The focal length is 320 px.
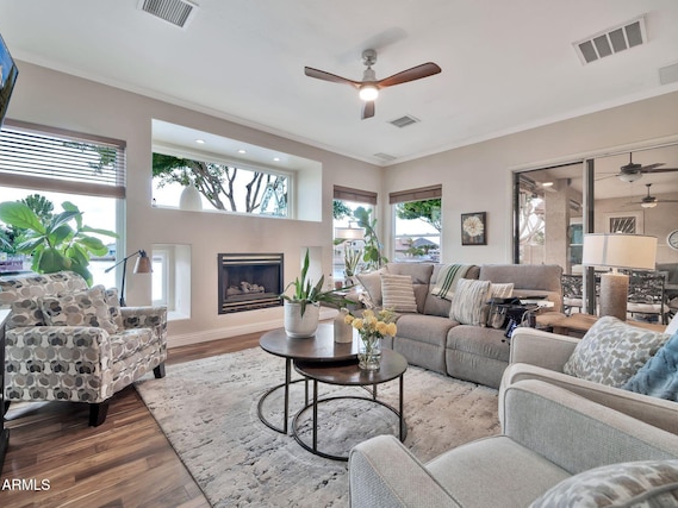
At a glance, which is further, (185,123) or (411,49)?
(185,123)

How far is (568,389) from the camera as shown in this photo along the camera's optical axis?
1.14 m

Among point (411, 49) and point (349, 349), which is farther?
point (411, 49)

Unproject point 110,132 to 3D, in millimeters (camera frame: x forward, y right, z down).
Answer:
(3343, -2339, -1245)

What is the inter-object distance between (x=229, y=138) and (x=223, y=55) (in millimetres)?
1425

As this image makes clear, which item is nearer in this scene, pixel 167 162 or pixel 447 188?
pixel 167 162

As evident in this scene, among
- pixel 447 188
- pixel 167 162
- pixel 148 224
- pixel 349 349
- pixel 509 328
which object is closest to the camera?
pixel 349 349

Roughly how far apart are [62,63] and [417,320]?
13.5ft

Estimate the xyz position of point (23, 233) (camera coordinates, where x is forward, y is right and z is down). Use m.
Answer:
(2.99, -2.88, -0.18)

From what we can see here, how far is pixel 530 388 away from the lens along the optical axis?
109cm

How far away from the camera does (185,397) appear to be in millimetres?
2457

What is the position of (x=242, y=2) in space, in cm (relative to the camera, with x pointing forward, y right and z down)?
(222, -66, -172)

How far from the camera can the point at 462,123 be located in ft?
13.9

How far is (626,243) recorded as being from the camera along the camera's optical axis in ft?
7.09

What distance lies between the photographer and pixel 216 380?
2.79 meters

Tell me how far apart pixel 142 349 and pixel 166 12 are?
8.19 ft

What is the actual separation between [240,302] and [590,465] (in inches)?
163

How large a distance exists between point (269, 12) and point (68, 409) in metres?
3.14

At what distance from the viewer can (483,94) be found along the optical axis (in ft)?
11.3

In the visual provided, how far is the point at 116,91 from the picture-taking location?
3368mm

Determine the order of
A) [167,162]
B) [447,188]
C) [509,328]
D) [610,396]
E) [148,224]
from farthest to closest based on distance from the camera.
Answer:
[447,188] → [167,162] → [148,224] → [509,328] → [610,396]

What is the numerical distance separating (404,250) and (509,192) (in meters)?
2.07

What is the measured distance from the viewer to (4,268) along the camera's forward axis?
9.68 feet
